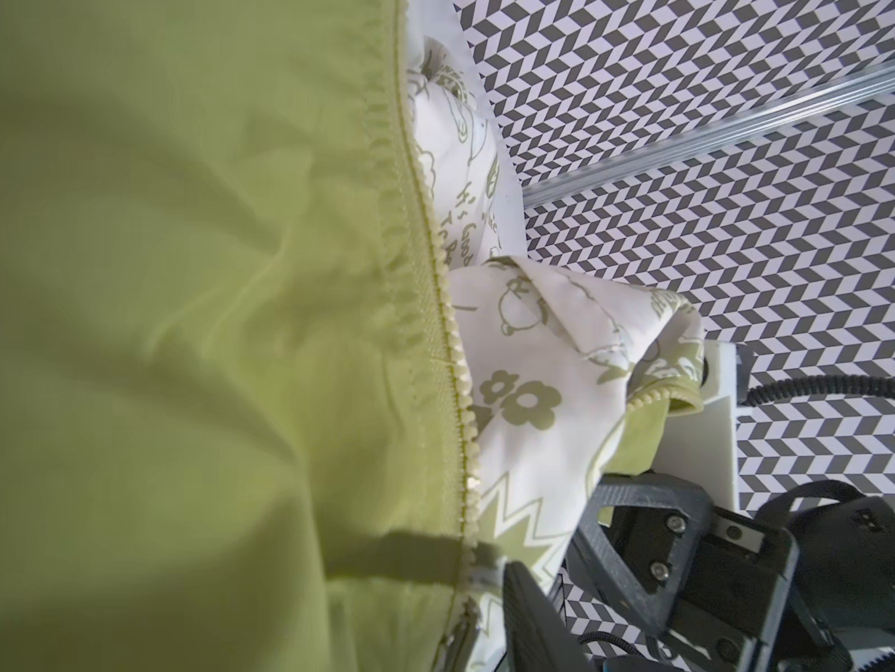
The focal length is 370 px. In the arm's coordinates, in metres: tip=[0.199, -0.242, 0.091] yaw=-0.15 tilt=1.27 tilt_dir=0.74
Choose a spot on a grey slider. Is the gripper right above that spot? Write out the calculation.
Grey slider: pixel (460, 638)
Going straight down, the gripper lands at: (415, 582)
Error right in the picture ≈ -0.001 m
Error up in the picture ≈ -0.009 m
Picture right, in the arm's axes = (cos(yaw), sin(yaw)) = (cos(-0.15), sin(-0.15)) = (0.989, -0.149)
Picture up, in the arm's axes = (-sin(yaw), cos(yaw)) = (0.149, 0.989)
Move = error right × picture right + error up × picture up = -0.001 × (0.989, -0.149) + (-0.009) × (0.149, 0.989) = (-0.002, -0.009) m
Target = tip + move = (0.199, -0.242) + (-0.002, -0.009) = (0.197, -0.251) m
Length of the move = √((-0.002)² + (-0.009)²) = 0.009 m
Lined up (within 0.02 m)? 0.009 < 0.02, so yes
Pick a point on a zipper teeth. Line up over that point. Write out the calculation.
Zipper teeth: pixel (460, 373)
Going straight down, the gripper lands at: (415, 582)
Error right in the picture ≈ -0.009 m (as if seen from straight overhead; perspective puts the point's pixel right of the landing spot)
Error up in the picture ≈ 0.046 m
Picture right, in the arm's axes = (cos(yaw), sin(yaw)) = (cos(-0.15), sin(-0.15)) = (0.989, -0.149)
Picture up, in the arm's axes = (-sin(yaw), cos(yaw)) = (0.149, 0.989)
Move = error right × picture right + error up × picture up = -0.009 × (0.989, -0.149) + 0.046 × (0.149, 0.989) = (-0.002, 0.047) m
Target = tip + move = (0.199, -0.242) + (-0.002, 0.047) = (0.197, -0.195) m
Length of the move = √((-0.002)² + 0.047²) = 0.047 m
Lined up already (within 0.02 m)? 0.047 ≥ 0.02, so no
